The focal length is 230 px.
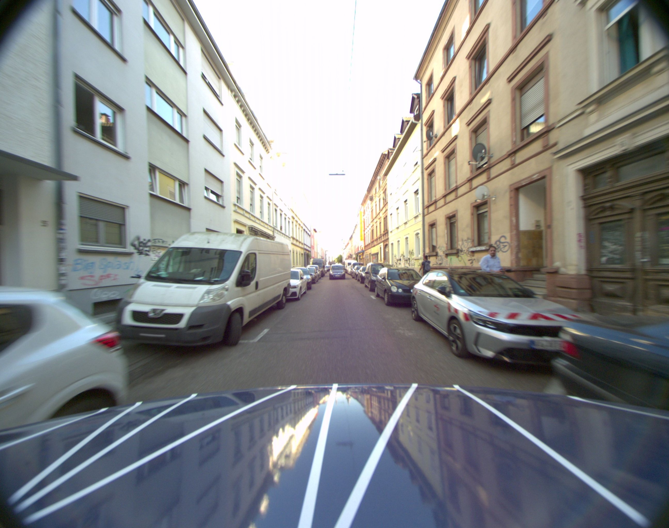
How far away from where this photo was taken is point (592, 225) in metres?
5.77

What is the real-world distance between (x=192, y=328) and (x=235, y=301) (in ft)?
3.35

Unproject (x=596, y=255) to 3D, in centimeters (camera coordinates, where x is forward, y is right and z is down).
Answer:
(570, 632, -26)

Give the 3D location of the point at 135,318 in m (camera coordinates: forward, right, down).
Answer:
(3.99, -3.41, 0.89)

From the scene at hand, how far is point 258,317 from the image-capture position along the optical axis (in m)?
6.23

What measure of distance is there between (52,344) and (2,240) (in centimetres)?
470

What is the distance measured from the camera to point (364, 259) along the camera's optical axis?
2090 inches

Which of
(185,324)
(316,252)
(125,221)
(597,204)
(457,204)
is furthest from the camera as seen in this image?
(316,252)

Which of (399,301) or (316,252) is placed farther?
(316,252)

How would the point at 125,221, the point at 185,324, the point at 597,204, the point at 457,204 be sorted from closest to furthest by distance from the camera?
1. the point at 185,324
2. the point at 597,204
3. the point at 125,221
4. the point at 457,204

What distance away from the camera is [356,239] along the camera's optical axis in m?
73.7

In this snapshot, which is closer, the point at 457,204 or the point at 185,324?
the point at 185,324

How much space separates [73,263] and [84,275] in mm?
351

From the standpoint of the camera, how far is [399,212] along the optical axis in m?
23.0

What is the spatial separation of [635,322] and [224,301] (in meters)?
8.52

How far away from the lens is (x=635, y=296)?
4965 mm

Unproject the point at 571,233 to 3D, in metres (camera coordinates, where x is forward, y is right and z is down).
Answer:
(6.03, 6.06, -0.85)

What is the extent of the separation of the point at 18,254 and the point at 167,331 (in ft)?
10.6

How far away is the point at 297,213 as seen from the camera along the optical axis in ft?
115

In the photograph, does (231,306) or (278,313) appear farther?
(278,313)

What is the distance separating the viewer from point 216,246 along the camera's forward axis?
5.43 metres

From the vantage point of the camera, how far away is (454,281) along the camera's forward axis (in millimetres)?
4758

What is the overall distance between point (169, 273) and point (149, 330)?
4.63 ft
